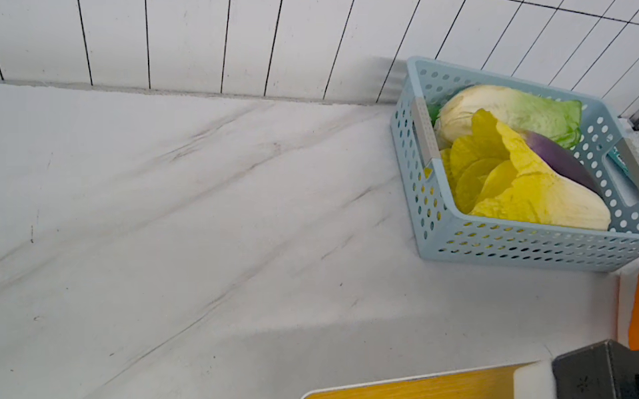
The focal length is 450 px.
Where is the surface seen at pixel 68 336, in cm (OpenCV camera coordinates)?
(-18.5, 9.6, 32.6)

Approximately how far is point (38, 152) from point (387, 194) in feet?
1.11

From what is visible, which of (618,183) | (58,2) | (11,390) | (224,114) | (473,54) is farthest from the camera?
(473,54)

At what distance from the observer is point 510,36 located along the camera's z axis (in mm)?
606

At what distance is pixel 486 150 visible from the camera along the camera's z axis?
463 mm

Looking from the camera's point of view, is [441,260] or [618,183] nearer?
[441,260]

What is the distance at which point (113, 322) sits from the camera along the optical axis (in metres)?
0.34

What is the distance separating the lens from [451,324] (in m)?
0.43

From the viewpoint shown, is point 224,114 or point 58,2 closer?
point 58,2

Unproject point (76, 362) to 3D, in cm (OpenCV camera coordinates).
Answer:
(-17.5, 11.2, 31.7)

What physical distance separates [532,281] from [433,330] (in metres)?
0.15

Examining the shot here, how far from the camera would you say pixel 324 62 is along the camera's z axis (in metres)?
0.56

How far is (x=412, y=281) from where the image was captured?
0.44 meters

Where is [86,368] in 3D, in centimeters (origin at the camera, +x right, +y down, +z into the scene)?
(-16.8, 11.6, 31.6)

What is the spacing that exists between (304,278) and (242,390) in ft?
0.37

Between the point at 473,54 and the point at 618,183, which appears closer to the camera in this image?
the point at 618,183

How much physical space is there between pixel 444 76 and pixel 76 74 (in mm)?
395

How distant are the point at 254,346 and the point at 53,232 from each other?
18.6 cm

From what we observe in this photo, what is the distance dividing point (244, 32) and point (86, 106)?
0.572 ft

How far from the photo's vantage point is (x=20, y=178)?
39.1 centimetres

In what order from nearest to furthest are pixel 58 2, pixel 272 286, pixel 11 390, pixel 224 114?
pixel 11 390
pixel 272 286
pixel 58 2
pixel 224 114

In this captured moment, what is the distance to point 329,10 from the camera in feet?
1.68

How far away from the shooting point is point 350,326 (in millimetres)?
396
